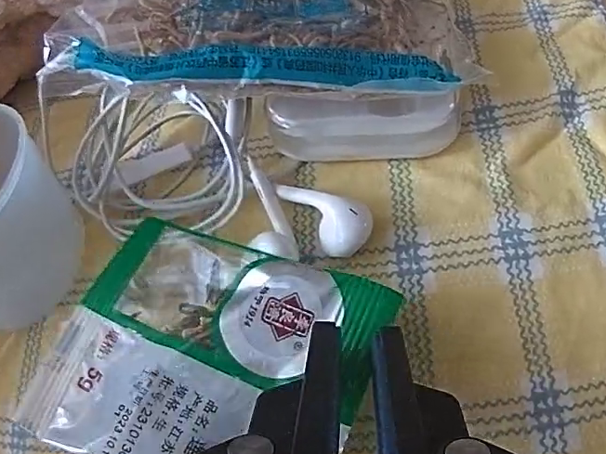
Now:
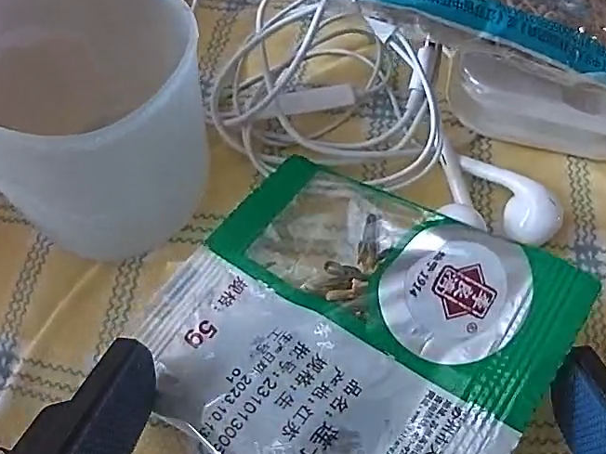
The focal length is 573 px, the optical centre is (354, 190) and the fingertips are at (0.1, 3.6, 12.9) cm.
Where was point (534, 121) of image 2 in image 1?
[345, 137]
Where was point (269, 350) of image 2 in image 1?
[142, 386]
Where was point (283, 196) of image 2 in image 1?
[139, 253]
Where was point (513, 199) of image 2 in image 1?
[323, 218]
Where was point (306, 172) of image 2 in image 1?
[156, 228]
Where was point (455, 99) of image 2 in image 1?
[273, 135]
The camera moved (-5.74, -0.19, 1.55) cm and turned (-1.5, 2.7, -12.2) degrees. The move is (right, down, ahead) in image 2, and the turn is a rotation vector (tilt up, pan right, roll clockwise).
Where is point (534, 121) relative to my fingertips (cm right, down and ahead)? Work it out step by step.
Match in image 1: (345, 137)
Lens distortion: small
Corrected for the turn = (345, 137) rotated by (1.5, -2.7, 12.2) degrees = (331, 118)
Disparity in x = 331 − 534 = -203 px
Pixels from centre = 331 − 354 = -23 px
Depth = (focal length × move right − pixels from centre × move ahead) ÷ disparity = (573 × (-5.74) − (-23) × 1.55) ÷ (-203) = (-3289.02 − (-35.65)) ÷ (-203) = -3253.37 ÷ (-203) = 16.0 cm
Right of the camera ≈ 5.3 cm
Down from the camera ≈ -2.0 cm
From the fingertips = (right, down, depth) − fingertips = (5.3, -2.0, 16.0) − (0.1, 3.6, 12.9) = (5.2, -5.6, 3.1) cm
Between the fingers? no
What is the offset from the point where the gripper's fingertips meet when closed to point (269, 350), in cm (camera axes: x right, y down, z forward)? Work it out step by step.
Match in image 1: (142, 386)
Lens distortion: too large to triangulate
Depth ≈ 11.3 cm
Right of the camera = (x − centre x) × depth ÷ focal length = (269 − 354) × 11.3 ÷ 573 = -1.7 cm
Down from the camera = (y − centre y) × depth ÷ focal length = (350 − 190) × 11.3 ÷ 573 = 3.2 cm
From the fingertips = (right, down, depth) − fingertips = (-1.7, 3.2, 11.3) − (0.1, 3.6, 12.9) = (-1.8, -0.4, -1.6) cm
Between the fingers? yes
